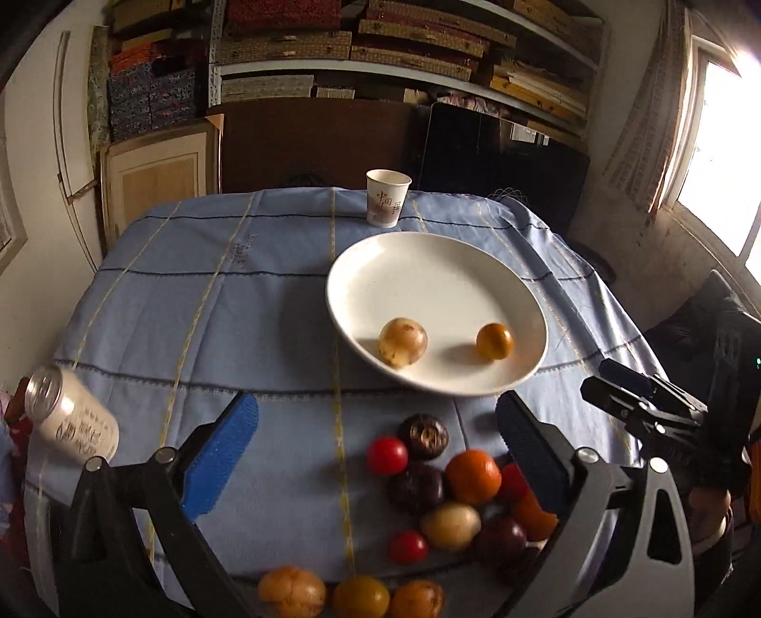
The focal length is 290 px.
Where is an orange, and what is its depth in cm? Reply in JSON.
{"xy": [537, 522], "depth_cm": 14.8}
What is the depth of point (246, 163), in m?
1.031
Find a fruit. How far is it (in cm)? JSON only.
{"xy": [474, 477], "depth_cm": 17.3}
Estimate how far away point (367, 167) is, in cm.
115.8
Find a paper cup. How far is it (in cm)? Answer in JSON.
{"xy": [386, 187], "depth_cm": 41.5}
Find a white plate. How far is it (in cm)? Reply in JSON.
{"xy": [440, 282], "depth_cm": 37.9}
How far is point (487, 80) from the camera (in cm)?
91.6
